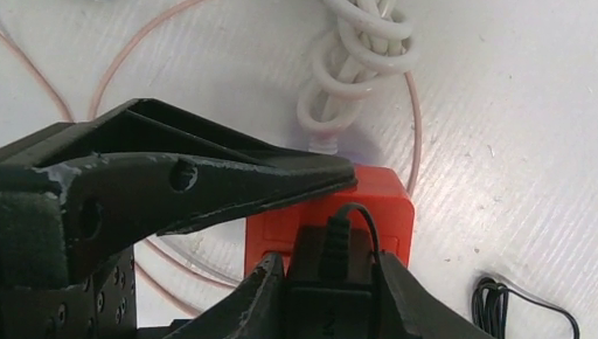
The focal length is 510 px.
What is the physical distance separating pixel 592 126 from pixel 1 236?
0.852 feet

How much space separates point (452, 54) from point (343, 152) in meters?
0.073

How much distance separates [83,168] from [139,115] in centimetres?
5.4

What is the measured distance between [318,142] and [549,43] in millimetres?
125

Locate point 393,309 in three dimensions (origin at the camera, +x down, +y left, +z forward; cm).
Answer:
(2.7, -1.8, 9.4)

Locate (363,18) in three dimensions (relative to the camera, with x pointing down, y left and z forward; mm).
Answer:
(-63, -27, 214)

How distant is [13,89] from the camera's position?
268mm

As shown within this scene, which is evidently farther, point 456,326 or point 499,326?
point 499,326

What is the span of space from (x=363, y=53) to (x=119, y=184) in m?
0.145

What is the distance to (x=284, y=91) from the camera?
0.258m

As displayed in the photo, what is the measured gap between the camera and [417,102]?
0.254 meters

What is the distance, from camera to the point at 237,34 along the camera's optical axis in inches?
10.02

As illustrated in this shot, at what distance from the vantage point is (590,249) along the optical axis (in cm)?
26.2

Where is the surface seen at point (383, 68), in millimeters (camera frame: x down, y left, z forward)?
(-44, -37, 222)

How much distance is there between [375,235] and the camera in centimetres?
16.7

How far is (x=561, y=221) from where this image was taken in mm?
260

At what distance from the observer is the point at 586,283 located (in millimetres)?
266

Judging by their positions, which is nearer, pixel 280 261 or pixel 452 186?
pixel 280 261

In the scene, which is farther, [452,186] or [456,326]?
[452,186]

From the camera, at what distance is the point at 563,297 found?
10.55 inches

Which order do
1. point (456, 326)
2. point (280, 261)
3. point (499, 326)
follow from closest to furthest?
point (456, 326), point (280, 261), point (499, 326)

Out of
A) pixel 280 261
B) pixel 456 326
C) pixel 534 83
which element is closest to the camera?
pixel 456 326
